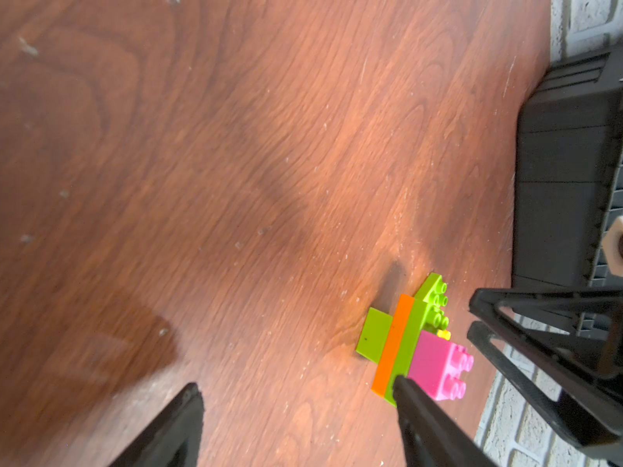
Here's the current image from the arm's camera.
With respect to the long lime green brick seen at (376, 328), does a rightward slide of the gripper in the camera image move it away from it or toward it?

toward it

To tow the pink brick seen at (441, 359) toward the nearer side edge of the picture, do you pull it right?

yes

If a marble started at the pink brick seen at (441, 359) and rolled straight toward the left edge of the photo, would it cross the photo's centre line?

yes

